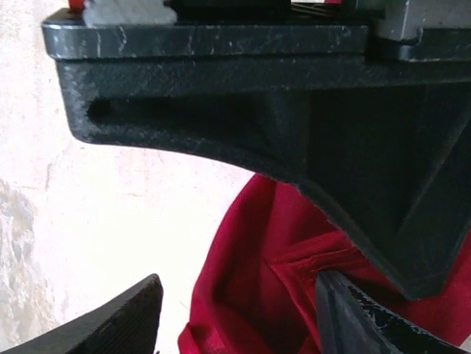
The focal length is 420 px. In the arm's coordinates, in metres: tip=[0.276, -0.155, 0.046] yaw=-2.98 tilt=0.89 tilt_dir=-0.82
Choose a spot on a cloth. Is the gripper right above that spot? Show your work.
Cloth: at (247, 341)
Going straight down, the gripper lands at: (268, 271)
Error right in the image ≈ -0.003 m
Error up in the image ≈ -0.026 m
Image right, in the arm's axes = (cos(yaw), sin(yaw)) = (cos(-2.98), sin(-2.98)) = (-0.987, -0.161)
Image up, in the arm's axes = (-sin(yaw), cos(yaw)) = (0.161, -0.987)
Move = error right × image right + error up × image up = -0.003 × (-0.987, -0.161) + (-0.026) × (0.161, -0.987) = (-0.001, 0.026) m
New position = tip + move = (0.276, -0.155) + (-0.001, 0.026) = (0.275, -0.129) m
Distance to move = √((-0.001)² + 0.026²) = 0.026 m
Lined up (within 0.02 m)? 0.026 ≥ 0.02, so no
